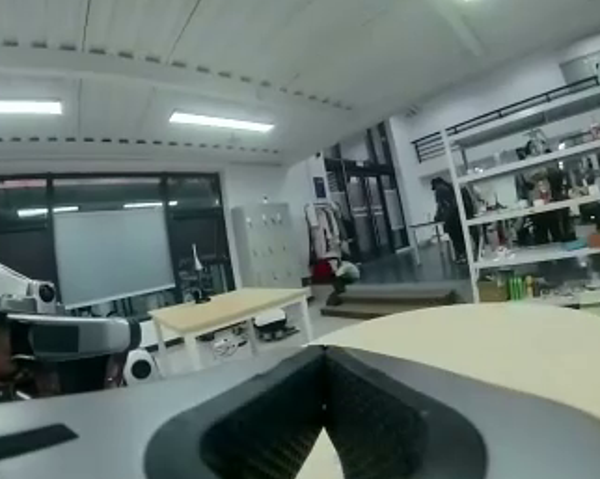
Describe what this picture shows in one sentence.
A tilted view from a robot's gripper shows a workshop-like room with light wooden tabletops, a robot arm on the left, hanging clothes and lockers at the back, and stocked white shelves on the right.
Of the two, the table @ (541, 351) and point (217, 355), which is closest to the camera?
the table @ (541, 351)
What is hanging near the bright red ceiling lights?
The ceiling lights are white, not red, and nothing can be seen hanging near them.
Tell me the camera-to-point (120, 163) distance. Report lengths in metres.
about 3.92 m
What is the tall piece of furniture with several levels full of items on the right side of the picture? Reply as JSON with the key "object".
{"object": "shelving unit"}
